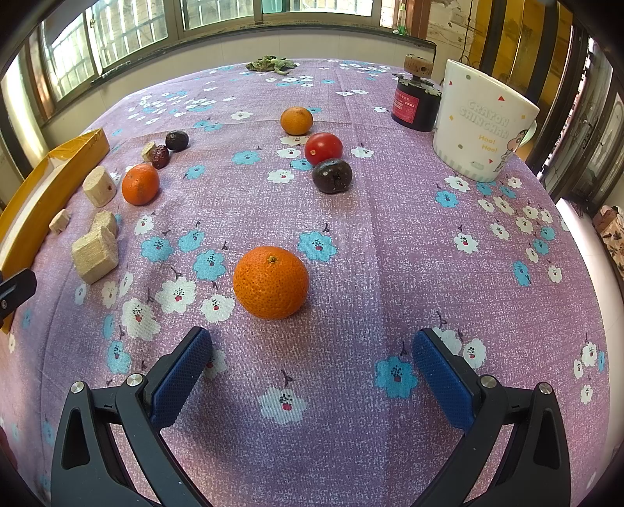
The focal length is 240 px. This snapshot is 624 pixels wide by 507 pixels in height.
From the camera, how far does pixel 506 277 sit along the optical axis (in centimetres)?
12.8

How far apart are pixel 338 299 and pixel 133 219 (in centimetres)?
16.5

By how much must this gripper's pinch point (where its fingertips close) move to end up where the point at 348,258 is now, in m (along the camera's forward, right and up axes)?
(0.008, 0.021, 0.038)

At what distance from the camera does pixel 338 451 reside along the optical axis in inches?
3.19

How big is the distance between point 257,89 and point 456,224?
0.35 m

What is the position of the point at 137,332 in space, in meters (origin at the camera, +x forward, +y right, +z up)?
(0.101, -0.093, -0.039)

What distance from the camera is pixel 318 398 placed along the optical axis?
9.6 cm

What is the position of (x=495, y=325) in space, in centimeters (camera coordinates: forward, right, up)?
(11.0, 11.4, -4.0)

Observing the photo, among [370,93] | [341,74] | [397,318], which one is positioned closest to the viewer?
[397,318]

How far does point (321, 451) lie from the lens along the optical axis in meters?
0.08

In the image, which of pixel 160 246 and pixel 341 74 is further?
pixel 341 74

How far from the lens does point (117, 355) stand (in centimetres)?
9.1

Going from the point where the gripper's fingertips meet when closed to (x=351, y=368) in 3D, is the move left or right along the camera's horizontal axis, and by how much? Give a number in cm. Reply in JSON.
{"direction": "right", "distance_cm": 1.9}

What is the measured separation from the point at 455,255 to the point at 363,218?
0.07 metres

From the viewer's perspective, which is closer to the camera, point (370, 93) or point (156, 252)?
point (156, 252)

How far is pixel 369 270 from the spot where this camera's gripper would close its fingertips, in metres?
0.04

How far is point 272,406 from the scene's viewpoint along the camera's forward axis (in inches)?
3.68

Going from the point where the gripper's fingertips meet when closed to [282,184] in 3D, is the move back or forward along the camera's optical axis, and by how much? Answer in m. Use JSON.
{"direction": "forward", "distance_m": 0.042}

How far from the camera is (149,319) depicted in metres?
0.11

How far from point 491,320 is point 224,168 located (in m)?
0.23

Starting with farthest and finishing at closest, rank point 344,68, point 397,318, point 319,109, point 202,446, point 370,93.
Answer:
point 344,68 → point 370,93 → point 319,109 → point 397,318 → point 202,446

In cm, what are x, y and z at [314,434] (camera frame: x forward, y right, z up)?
(8.6, 0.2, -7.7)

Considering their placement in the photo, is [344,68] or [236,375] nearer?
[236,375]

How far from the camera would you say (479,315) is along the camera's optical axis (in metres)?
0.12

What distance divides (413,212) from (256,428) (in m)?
0.16

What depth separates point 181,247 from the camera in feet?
0.46

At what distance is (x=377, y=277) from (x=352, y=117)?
0.680 feet
